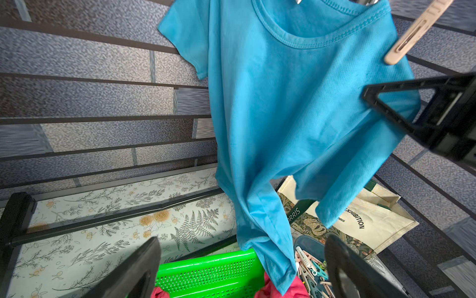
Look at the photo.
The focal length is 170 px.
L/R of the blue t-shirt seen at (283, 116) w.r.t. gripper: right
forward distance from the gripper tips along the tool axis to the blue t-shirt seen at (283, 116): 0.23 m
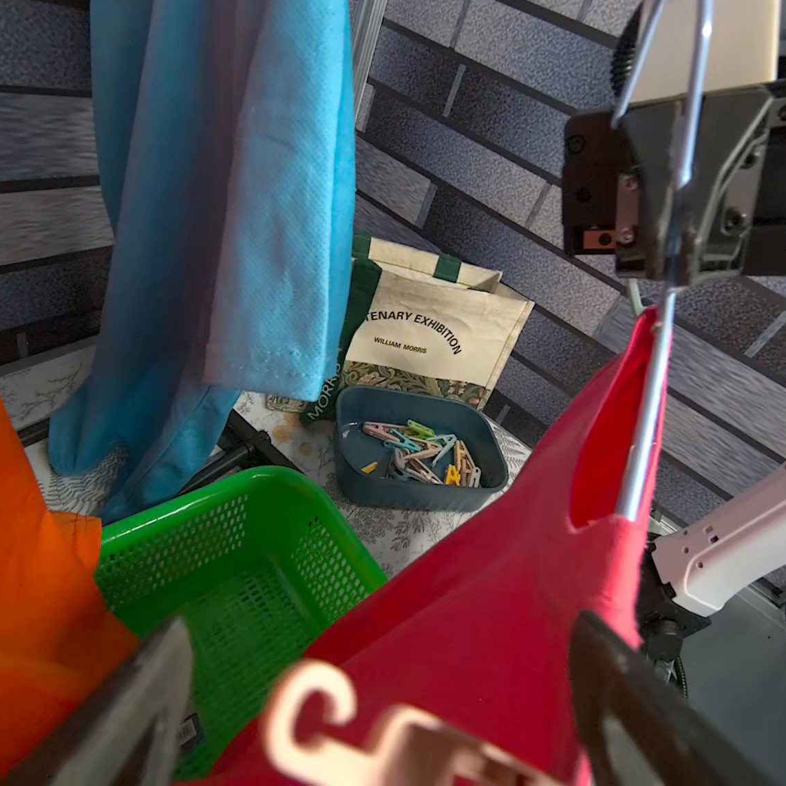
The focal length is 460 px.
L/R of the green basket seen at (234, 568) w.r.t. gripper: left
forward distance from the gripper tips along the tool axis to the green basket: 0.28 m
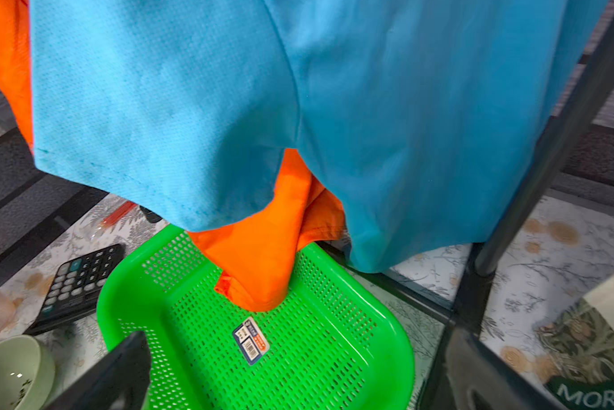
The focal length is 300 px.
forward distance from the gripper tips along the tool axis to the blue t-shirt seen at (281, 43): 0.08 m
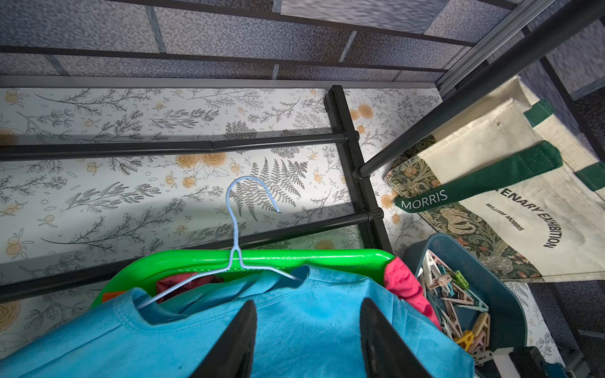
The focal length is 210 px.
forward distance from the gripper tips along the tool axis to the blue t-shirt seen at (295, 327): 0.09 m
